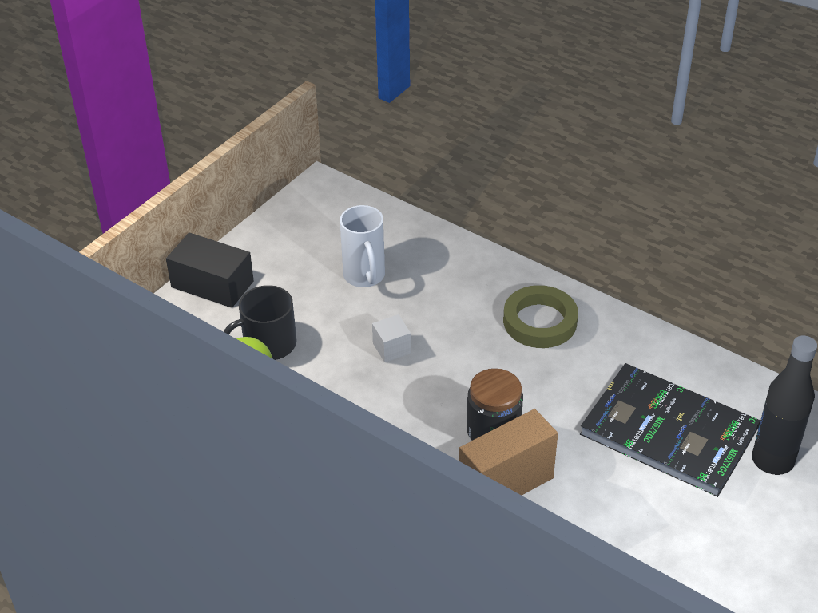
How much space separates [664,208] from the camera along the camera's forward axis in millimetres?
3296

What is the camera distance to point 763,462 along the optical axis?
187.5cm

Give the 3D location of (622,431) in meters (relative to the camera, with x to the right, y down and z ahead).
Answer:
(0.302, 0.177, 1.915)

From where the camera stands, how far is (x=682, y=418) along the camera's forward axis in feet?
6.33

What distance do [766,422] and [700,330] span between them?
118.2 centimetres

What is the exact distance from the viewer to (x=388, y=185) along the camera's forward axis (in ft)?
11.06

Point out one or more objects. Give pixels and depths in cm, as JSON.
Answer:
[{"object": "mug", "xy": [264, 310], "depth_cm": 208.1}, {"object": "jar", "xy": [493, 401], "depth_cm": 185.5}]

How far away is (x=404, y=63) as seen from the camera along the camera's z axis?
11.783 feet

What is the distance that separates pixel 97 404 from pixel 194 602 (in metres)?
0.33

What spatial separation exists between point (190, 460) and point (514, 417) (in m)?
0.56

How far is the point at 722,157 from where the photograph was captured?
343.5cm

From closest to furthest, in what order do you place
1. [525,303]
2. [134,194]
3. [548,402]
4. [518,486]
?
[518,486]
[548,402]
[525,303]
[134,194]

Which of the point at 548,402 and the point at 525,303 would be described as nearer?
the point at 548,402

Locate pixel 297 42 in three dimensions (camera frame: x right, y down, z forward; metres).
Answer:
(-0.315, -0.747, 3.830)

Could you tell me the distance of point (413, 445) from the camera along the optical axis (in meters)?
1.20

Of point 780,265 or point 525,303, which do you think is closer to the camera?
point 525,303

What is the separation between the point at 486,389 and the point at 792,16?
2451mm

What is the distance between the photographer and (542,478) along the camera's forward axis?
73.34 inches
